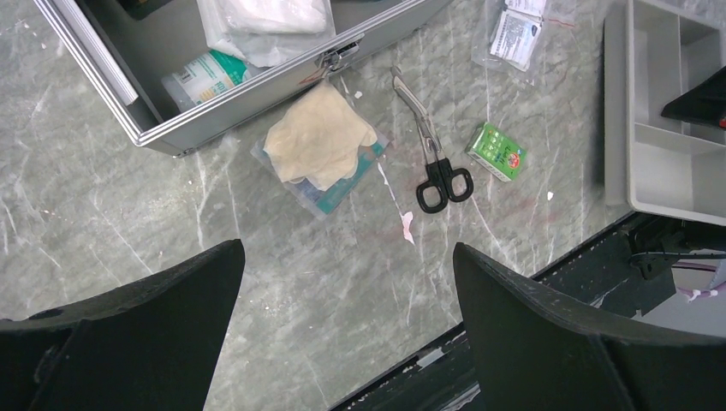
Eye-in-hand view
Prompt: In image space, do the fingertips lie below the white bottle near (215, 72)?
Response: yes

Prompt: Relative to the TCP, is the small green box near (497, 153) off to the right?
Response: yes

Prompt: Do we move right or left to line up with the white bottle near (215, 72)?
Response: left

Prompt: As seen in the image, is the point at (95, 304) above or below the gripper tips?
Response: below

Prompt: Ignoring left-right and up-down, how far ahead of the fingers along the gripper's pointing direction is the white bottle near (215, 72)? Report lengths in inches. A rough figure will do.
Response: 6 in

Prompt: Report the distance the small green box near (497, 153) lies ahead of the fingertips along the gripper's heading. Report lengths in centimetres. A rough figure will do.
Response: 19 cm

